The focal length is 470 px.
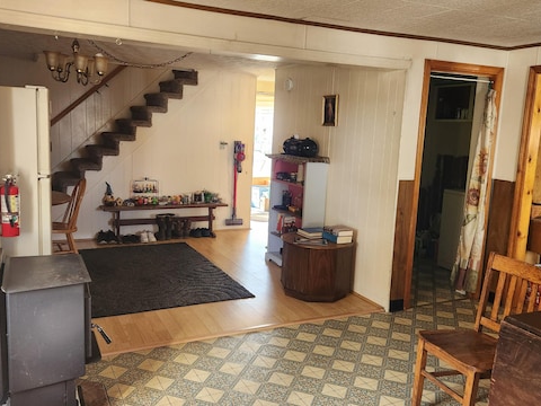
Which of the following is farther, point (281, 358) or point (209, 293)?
point (209, 293)

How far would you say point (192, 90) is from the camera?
21.9 ft

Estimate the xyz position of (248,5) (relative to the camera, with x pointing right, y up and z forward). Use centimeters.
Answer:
(-14, 124, 296)

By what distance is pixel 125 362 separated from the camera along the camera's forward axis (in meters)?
3.02

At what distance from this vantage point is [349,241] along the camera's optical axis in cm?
441

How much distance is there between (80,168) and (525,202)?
4952 millimetres

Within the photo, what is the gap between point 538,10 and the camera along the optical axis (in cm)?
292

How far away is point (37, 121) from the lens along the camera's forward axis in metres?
2.82

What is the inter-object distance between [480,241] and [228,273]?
249 centimetres

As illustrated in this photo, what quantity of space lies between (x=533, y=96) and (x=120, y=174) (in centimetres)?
490

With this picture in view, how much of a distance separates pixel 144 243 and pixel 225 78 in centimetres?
263

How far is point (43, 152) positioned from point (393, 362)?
2.64 m

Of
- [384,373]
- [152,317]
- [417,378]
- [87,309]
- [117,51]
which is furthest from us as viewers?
[117,51]

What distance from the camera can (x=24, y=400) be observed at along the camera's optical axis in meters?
2.04

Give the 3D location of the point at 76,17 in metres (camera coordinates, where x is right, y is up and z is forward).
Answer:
(-1.11, 1.06, 2.67)

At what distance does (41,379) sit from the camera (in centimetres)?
202

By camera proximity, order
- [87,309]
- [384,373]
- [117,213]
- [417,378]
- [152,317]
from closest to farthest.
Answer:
[87,309], [417,378], [384,373], [152,317], [117,213]

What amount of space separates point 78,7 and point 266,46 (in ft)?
3.97

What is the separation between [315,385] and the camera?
2.87 metres

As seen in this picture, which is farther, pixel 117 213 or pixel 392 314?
pixel 117 213

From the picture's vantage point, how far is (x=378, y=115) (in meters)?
4.16

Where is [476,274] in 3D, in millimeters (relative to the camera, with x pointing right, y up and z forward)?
(1919, -668, 4462)

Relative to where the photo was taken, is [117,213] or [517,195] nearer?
[517,195]
